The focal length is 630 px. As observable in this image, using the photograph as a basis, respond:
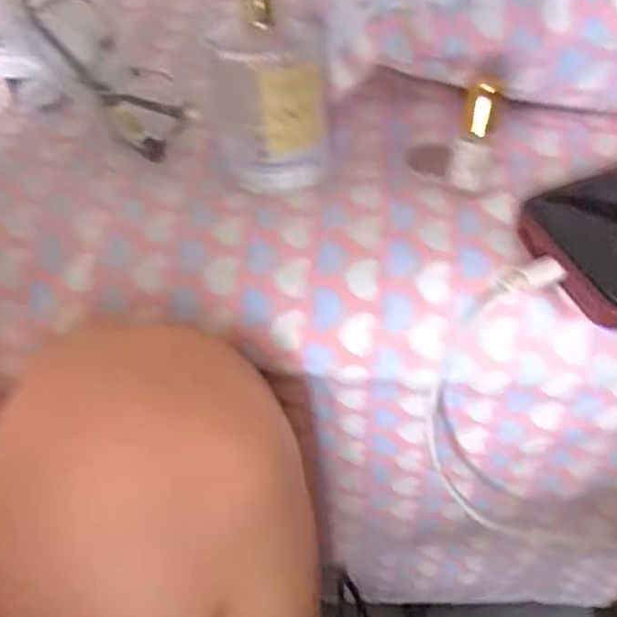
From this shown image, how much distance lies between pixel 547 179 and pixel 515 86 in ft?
0.161

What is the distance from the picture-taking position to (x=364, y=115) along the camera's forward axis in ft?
1.136

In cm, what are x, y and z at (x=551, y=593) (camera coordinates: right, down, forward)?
(20.2, 23.7, 48.8)

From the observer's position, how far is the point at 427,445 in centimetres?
32.6

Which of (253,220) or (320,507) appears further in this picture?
(320,507)

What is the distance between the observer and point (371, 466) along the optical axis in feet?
1.142

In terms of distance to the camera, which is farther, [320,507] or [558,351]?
[320,507]

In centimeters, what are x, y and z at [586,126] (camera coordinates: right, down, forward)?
(15.3, -9.9, 34.8)

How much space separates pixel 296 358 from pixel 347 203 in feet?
0.255

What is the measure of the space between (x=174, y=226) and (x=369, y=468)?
166 millimetres

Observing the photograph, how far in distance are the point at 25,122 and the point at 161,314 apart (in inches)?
5.82

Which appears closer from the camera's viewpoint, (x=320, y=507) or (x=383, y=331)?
(x=383, y=331)

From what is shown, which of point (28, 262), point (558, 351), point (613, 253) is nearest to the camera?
point (558, 351)

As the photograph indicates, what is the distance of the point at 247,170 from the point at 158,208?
5.6 centimetres

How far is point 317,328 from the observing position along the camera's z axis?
286mm

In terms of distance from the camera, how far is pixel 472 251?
289 mm

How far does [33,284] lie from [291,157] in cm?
13.8

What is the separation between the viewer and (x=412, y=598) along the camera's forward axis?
19.77 inches

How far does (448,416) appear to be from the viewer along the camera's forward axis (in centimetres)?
30.5

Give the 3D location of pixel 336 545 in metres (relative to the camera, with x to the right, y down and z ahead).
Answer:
(0.019, 0.161, 0.414)

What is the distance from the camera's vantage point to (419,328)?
0.278 metres

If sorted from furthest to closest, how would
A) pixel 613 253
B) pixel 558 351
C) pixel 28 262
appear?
pixel 613 253 > pixel 28 262 > pixel 558 351

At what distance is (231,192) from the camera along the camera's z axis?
1.068 ft
